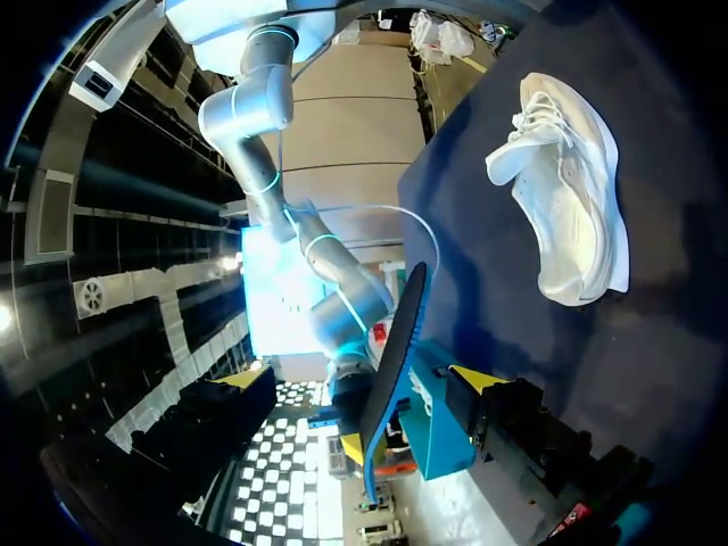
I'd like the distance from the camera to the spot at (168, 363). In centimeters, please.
317.9 centimeters
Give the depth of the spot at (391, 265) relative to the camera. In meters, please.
1.959 meters
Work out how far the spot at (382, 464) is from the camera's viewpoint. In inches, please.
94.6 inches
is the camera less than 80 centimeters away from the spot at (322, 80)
no
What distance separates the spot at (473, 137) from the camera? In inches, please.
16.0 inches
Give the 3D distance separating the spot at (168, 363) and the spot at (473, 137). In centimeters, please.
506.4 centimeters
